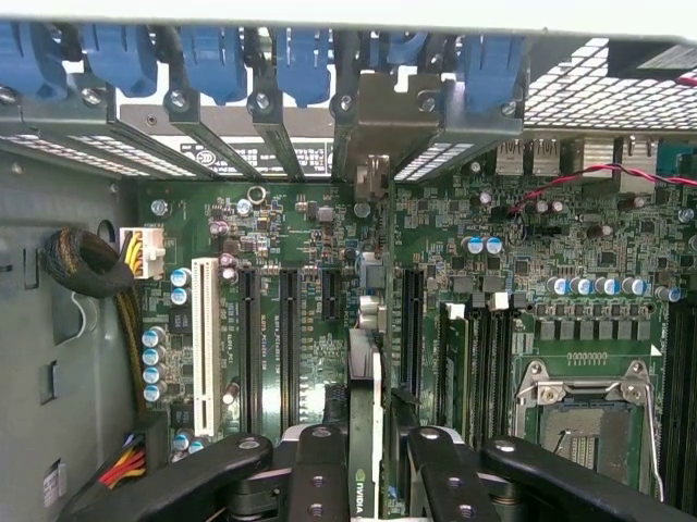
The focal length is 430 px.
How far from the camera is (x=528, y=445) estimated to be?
101 millimetres

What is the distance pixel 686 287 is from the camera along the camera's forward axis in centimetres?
22.4

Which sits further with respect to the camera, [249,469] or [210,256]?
[210,256]

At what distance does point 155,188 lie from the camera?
0.688ft

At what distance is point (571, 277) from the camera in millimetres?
223

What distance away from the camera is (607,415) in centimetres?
22.6

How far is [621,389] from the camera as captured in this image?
224 mm

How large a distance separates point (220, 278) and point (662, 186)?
23.3cm

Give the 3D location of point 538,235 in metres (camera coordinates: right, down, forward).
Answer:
(0.097, -0.016, 0.216)

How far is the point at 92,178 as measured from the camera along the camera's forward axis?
0.595 feet

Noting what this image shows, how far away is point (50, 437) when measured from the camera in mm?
157

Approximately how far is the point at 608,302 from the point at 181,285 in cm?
21.9

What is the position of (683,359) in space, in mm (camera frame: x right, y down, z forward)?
(180, 50, 227)

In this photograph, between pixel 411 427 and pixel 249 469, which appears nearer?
pixel 249 469

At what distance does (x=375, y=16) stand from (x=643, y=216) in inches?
8.63

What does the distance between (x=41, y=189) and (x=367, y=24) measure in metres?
0.140
